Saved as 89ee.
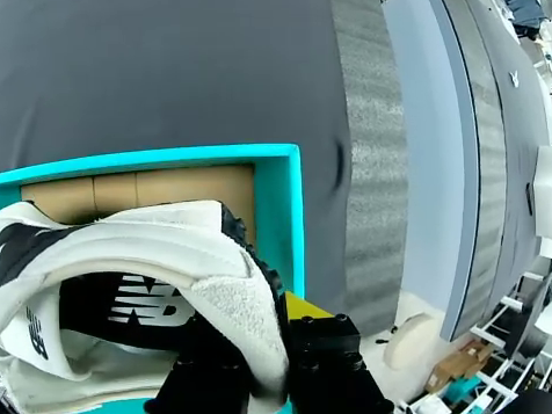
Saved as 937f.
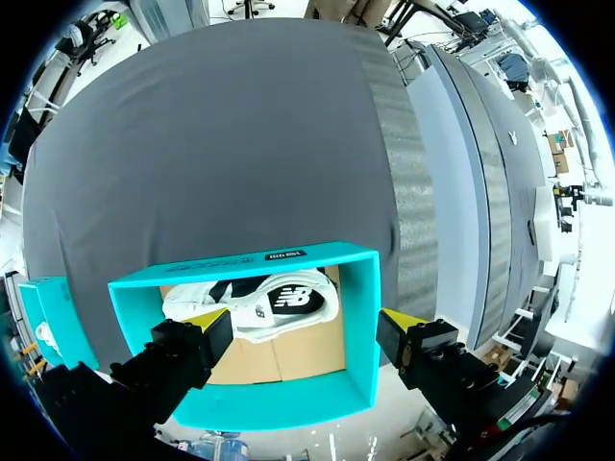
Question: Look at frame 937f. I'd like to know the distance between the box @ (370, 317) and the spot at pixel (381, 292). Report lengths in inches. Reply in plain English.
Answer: Approximately 6 in.

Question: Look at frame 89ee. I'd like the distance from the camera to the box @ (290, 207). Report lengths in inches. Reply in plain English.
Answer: Around 7 in.

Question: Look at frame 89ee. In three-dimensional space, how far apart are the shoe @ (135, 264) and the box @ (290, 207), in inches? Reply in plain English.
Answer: The distance is about 5 in.

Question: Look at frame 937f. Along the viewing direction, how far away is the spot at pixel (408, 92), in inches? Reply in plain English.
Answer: The depth is 27 in.

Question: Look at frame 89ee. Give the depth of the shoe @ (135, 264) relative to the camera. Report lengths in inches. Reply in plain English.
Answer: Close to 3 in.

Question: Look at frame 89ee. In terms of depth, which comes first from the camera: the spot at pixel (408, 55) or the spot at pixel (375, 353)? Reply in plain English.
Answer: The spot at pixel (408, 55) is closest.

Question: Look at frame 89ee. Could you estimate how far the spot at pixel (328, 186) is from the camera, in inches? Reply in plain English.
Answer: Roughly 13 in from the viewpoint.

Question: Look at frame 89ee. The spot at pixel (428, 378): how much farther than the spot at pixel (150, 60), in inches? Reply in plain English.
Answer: That's about 64 in.

